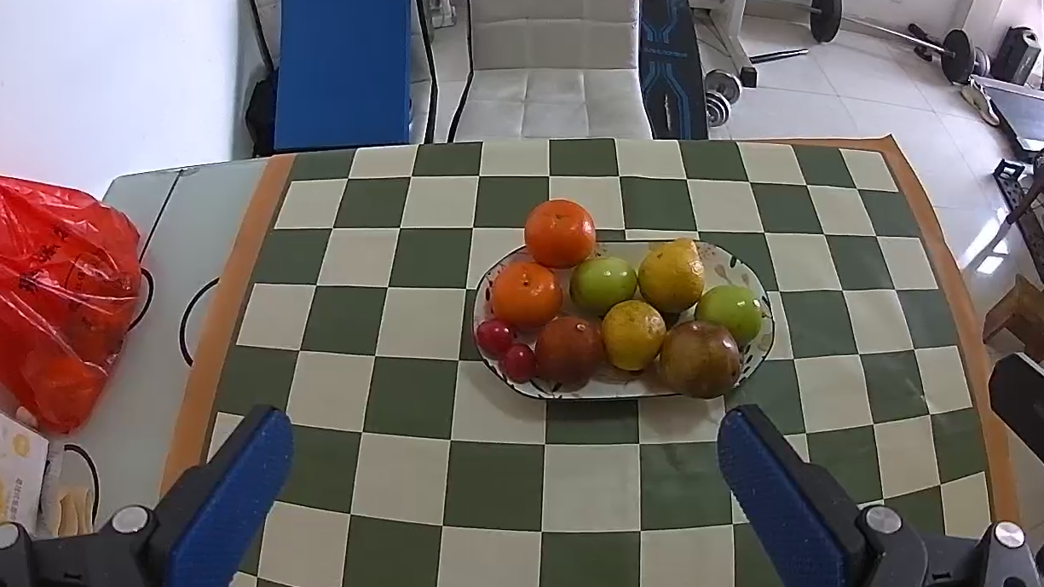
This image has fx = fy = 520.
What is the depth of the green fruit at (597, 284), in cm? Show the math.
Actual size ≈ 5.7 cm
Edge pixels: (574, 299), (630, 265)
Size in the image = √((630 − 574)² + (299 − 265)²) = 66 px
Distance from the camera = focal length × actual size ÷ size in the image = 520 × 5.7 ÷ 66 = 44.9 cm
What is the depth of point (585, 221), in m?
0.45
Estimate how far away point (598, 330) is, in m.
0.42
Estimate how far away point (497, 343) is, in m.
0.43
